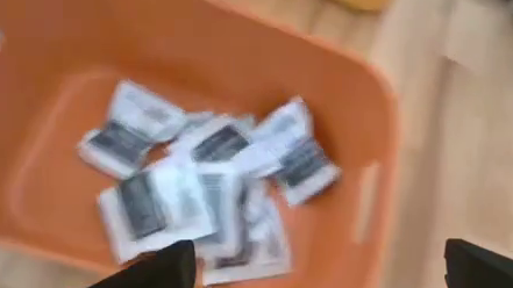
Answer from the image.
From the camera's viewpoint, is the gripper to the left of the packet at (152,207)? No
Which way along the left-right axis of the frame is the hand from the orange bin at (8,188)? Right
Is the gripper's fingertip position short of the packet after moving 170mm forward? No
